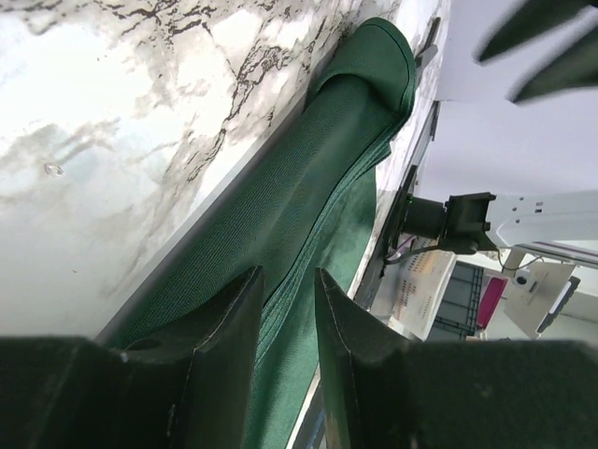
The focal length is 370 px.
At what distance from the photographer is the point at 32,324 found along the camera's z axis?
0.228 feet

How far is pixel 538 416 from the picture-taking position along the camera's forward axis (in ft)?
0.095

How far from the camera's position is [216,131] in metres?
0.108

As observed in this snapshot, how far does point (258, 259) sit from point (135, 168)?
6.6 cm

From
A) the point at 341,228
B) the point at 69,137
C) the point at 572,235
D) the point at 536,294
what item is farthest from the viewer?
the point at 536,294

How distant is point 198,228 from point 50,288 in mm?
46

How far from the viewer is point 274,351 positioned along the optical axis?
0.178m

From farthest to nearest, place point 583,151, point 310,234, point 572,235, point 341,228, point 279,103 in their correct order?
point 583,151, point 572,235, point 341,228, point 310,234, point 279,103

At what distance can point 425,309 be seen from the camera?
2.976 ft

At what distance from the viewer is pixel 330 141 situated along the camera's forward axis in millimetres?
168

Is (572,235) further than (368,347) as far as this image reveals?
Yes

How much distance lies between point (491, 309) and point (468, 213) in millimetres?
2312

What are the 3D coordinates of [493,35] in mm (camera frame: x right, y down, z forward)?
(78, -79, 148)

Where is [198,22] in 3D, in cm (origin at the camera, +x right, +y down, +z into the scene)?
(-2.6, -5.1, 9.0)

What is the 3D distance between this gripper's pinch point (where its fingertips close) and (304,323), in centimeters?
5.8

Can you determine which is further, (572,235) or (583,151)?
(583,151)

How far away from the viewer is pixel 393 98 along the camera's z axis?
0.669 ft

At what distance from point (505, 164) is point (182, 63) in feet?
2.793

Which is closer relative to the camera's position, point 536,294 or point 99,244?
point 99,244

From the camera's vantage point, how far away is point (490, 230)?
0.503 metres

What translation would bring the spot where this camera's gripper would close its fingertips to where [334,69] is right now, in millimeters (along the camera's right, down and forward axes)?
(22, -91, 17)

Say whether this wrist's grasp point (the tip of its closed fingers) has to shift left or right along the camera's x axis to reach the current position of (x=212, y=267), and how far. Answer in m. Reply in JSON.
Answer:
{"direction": "left", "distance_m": 0.021}

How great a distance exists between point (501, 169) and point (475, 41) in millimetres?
287

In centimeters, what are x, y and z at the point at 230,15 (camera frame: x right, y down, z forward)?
(-2.0, -5.9, 10.0)

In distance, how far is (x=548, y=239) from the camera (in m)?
0.470

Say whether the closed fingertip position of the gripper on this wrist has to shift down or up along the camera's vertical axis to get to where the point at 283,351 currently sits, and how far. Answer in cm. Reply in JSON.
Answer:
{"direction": "down", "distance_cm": 4.3}
